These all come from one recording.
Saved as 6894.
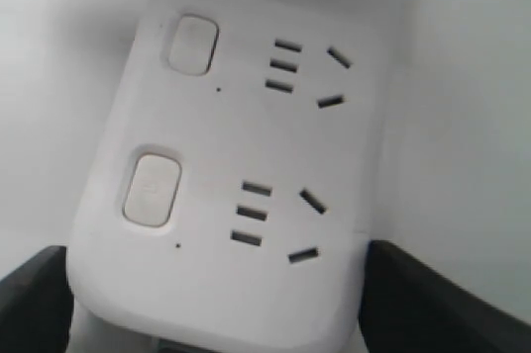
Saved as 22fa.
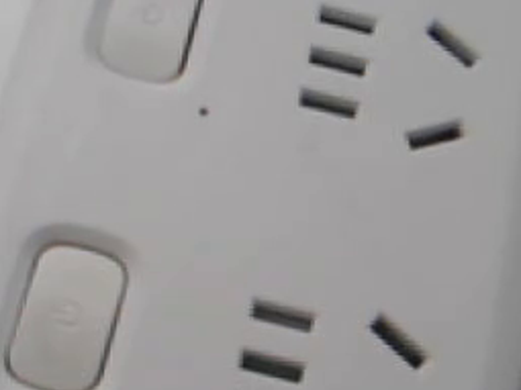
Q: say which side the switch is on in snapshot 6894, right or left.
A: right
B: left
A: B: left
